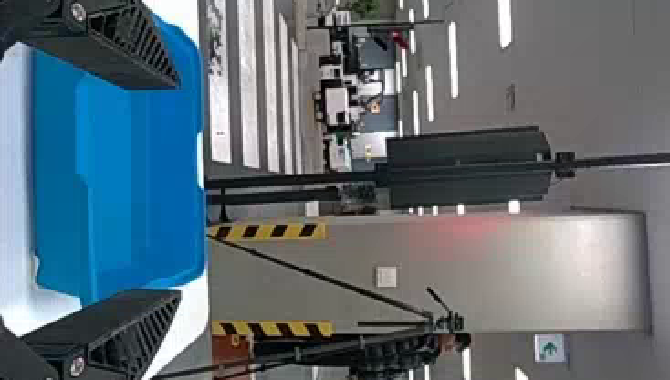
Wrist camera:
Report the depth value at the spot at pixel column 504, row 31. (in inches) 170 in
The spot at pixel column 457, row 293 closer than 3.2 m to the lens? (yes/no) yes
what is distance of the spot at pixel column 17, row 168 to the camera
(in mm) 337 mm
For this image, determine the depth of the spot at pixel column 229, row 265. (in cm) 257 cm
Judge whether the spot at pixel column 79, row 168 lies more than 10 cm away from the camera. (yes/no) yes
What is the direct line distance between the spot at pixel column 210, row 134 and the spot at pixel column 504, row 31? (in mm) 3388 mm
